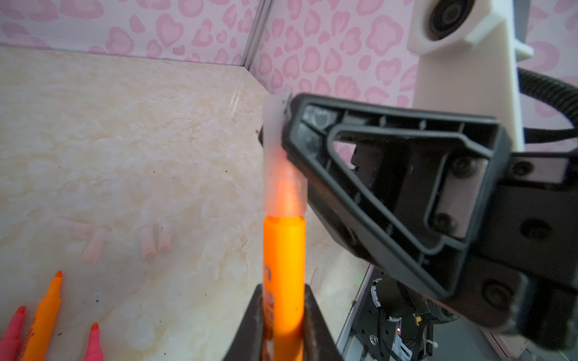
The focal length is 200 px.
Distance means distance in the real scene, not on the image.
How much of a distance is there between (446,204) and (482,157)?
19 millimetres

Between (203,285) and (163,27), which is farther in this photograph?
(163,27)

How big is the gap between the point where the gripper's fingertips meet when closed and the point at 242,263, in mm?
243

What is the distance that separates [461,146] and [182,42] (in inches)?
28.27

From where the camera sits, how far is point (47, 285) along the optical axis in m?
0.209

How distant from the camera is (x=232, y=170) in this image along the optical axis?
1.388ft

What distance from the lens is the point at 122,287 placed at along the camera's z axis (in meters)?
0.236

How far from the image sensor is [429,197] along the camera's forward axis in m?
0.077

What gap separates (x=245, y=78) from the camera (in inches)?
27.79

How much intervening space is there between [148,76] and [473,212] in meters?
0.604

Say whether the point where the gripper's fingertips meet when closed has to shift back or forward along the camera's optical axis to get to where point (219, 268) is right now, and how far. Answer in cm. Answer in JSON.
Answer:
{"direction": "forward", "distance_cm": 20.4}

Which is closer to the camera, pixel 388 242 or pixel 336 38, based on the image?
pixel 388 242

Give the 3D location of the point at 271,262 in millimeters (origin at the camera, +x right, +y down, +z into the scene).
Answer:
(-3, 25, 65)

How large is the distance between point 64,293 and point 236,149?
13.19 inches

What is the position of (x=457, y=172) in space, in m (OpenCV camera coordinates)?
(0.067, -0.003, 0.077)

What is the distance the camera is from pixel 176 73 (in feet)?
1.751

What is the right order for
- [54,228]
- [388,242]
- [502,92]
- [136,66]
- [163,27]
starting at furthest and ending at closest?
[163,27] → [136,66] → [54,228] → [502,92] → [388,242]

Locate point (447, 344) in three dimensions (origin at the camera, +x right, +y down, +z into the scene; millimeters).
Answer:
(339, 310, 410)

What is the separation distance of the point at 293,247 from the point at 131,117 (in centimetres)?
45.1

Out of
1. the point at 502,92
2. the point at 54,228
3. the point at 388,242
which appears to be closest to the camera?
the point at 388,242

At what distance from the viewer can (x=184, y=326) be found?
0.241m

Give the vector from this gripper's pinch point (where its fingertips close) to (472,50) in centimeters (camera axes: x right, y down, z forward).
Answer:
(9.1, -10.8, 0.1)

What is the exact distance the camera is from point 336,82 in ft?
2.089

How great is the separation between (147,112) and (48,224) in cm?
24.6

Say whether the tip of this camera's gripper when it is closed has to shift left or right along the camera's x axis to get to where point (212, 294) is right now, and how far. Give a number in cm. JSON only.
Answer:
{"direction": "left", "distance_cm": 9.3}

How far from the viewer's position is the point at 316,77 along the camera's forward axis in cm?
67.0

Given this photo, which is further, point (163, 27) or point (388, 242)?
point (163, 27)
